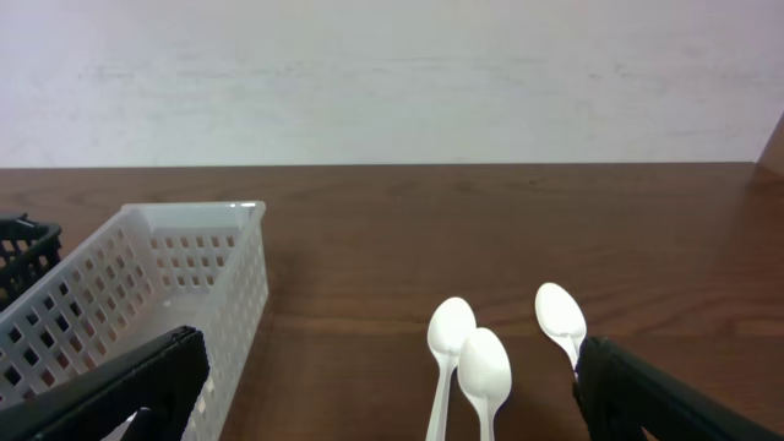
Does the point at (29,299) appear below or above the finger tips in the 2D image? above
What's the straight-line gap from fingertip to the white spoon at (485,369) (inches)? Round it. 8
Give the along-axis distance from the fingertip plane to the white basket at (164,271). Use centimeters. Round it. 23
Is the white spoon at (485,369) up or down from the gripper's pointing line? down
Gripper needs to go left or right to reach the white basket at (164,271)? left
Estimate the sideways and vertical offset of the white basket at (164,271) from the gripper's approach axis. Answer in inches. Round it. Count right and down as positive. [-8, 5]
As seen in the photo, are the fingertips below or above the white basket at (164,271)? below
